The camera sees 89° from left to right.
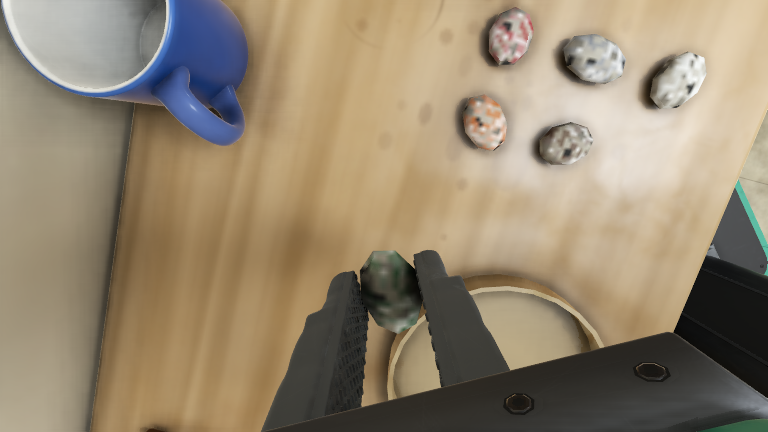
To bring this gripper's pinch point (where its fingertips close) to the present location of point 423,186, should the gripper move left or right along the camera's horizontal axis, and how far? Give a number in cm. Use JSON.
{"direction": "right", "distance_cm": 2.5}

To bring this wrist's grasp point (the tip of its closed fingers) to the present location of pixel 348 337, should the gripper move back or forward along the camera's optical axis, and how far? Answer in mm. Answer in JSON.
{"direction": "back", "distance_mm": 49}

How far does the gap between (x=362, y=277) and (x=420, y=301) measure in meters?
0.028

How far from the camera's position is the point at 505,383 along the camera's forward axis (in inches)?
2.64

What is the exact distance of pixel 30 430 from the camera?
265mm

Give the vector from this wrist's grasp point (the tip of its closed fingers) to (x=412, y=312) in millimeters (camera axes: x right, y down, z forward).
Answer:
(10, 10, -9)

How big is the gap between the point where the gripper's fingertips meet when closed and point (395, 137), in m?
0.125

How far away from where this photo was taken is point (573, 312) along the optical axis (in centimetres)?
26.3

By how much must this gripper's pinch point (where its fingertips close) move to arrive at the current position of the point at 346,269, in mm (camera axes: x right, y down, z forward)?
(-31, 7, 108)

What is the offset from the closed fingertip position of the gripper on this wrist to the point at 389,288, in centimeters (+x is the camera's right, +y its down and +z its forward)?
(-0.1, -0.1, -1.4)

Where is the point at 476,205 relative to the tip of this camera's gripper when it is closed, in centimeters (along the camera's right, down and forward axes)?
(6.2, -3.9, 9.6)

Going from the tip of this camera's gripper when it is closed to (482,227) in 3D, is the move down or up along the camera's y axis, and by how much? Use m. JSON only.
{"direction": "up", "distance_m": 0.024}

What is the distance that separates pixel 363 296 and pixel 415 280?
24 millimetres

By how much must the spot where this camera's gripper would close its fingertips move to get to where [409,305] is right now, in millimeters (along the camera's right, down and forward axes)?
(8, 7, -11)

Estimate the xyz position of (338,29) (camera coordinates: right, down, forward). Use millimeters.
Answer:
(-30, -124, 262)

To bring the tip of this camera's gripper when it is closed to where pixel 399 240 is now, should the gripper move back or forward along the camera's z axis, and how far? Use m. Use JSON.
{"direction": "forward", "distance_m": 0.103}

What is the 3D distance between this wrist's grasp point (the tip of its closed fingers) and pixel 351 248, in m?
0.109

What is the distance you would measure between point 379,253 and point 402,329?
3.6 cm

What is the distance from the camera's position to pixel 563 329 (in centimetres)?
28.9

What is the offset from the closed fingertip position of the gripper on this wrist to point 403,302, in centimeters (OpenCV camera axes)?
(0.5, 0.5, -1.3)
